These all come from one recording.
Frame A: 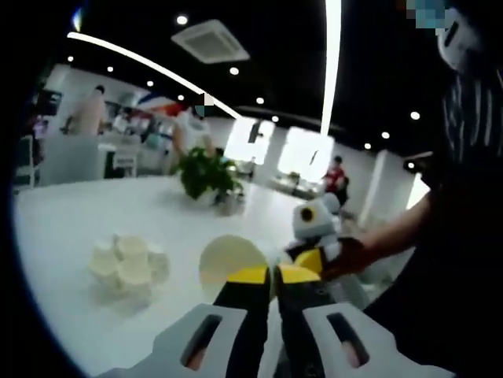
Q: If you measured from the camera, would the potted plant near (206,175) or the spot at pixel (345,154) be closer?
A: The potted plant near (206,175)
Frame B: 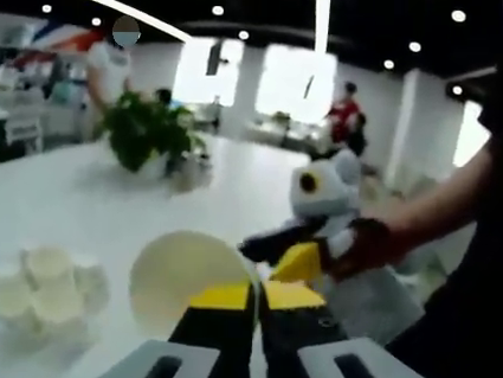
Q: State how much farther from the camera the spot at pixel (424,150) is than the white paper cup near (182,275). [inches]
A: 148.3 inches
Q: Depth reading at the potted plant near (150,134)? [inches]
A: 28.4 inches
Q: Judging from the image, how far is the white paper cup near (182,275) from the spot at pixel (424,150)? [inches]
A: 198.3 inches
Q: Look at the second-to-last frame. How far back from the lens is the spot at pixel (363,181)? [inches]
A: 185.8 inches
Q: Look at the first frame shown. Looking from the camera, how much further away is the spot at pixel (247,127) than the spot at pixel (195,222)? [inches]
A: 191.3 inches
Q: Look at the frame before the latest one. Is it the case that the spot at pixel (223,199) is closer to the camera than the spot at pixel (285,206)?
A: Yep
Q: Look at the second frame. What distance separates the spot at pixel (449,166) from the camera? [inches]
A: 146.5 inches
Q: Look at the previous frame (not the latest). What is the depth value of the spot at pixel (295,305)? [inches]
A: 2.5 inches
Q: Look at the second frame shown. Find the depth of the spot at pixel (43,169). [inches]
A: 28.8 inches
